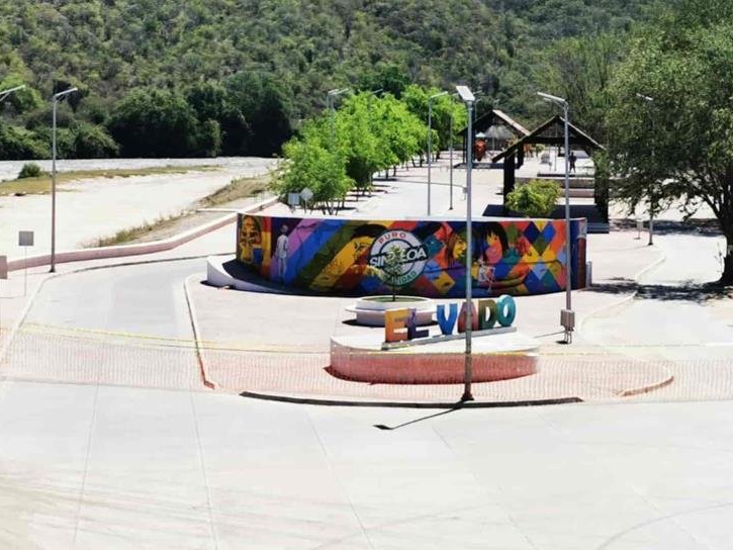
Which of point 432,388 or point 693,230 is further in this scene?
point 693,230

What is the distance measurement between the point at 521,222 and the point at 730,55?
37.2 ft

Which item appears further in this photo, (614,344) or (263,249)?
(263,249)

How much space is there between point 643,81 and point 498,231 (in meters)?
9.79

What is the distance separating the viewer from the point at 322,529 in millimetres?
20711

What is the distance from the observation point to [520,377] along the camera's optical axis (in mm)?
33821

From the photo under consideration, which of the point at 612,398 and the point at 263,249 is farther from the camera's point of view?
the point at 263,249

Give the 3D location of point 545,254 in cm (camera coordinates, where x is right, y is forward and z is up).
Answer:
(658, 5107, 76)

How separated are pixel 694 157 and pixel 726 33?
24.5 feet

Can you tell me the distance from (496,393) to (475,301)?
748 centimetres

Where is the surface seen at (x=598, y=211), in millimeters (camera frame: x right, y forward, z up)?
(13239, 79373, 3614)

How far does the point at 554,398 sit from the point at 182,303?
20369 mm

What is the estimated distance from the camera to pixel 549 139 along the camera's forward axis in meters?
75.1

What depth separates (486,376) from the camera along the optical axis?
1316 inches

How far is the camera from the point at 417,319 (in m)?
40.4

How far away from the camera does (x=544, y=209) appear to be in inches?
2959

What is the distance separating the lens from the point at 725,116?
173 feet

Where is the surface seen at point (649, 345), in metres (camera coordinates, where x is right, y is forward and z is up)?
(8.04, 39.37, -2.00)

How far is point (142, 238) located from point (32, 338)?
36949 millimetres

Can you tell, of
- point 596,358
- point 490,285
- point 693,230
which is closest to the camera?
point 596,358

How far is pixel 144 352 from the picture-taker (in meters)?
37.8

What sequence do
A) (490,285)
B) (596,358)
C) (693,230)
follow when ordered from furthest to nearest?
1. (693,230)
2. (490,285)
3. (596,358)

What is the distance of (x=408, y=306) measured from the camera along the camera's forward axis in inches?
1670
